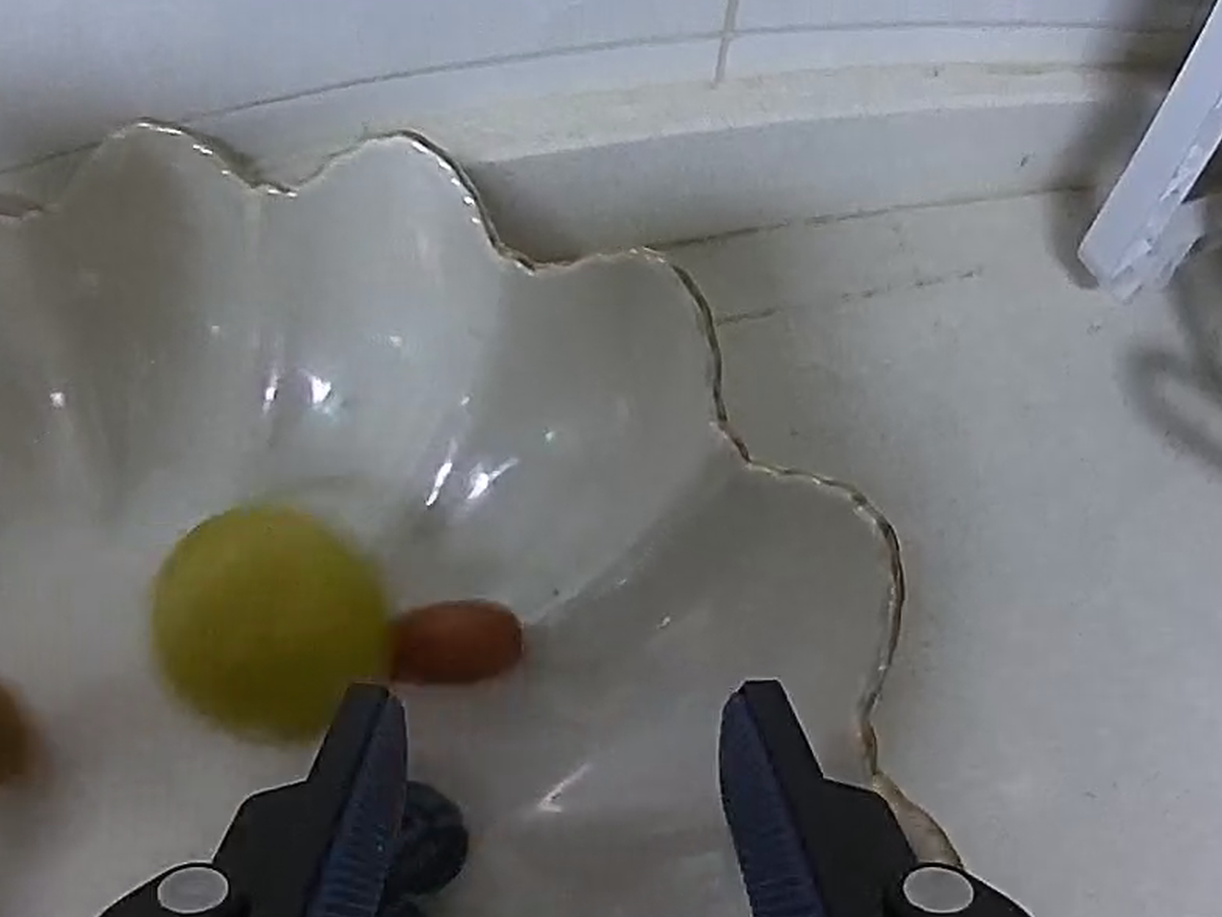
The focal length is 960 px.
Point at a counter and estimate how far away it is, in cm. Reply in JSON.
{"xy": [1096, 565], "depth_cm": 23.0}
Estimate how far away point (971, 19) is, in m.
0.250
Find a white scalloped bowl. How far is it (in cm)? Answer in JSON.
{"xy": [52, 315], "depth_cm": 20.3}
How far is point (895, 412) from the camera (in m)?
0.253
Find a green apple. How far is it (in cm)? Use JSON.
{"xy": [270, 619], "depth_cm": 17.2}
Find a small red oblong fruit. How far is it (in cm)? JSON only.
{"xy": [457, 638], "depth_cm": 19.1}
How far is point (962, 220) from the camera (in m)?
0.293
